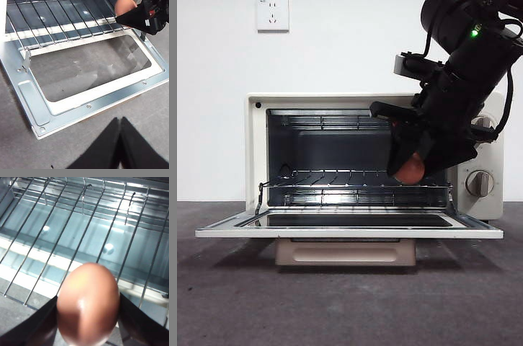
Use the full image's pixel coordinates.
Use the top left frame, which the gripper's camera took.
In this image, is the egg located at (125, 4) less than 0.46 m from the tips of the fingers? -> Yes
